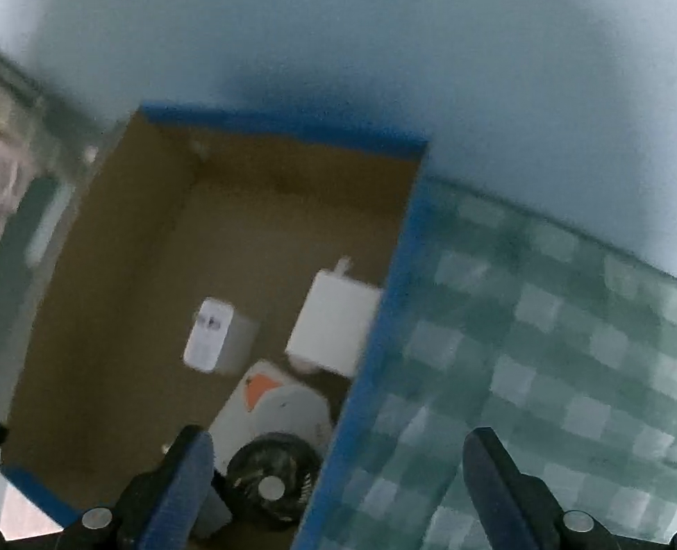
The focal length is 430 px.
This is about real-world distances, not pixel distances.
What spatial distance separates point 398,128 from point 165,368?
0.274m

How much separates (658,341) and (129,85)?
21.97 inches

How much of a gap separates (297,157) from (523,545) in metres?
0.286

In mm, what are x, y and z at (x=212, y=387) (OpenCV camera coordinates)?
(-102, 90, 329)

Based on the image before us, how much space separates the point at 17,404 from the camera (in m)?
0.240

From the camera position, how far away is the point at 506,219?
332 mm

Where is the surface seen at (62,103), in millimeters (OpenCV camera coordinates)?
(-385, -257, 482)

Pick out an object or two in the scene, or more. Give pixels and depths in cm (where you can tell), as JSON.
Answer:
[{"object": "checked cloth", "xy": [598, 418], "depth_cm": 27.0}, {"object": "blue-rimmed cardboard box", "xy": [377, 355]}]

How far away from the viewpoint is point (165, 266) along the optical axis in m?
0.375

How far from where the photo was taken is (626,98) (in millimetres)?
180

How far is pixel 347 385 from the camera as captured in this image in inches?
11.87

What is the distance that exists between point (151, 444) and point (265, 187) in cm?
24.8

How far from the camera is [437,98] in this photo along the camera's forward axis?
0.859 ft

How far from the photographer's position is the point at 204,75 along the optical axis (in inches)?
13.23

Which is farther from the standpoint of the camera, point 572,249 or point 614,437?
point 572,249

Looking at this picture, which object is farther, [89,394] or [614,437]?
[89,394]

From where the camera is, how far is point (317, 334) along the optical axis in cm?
27.1
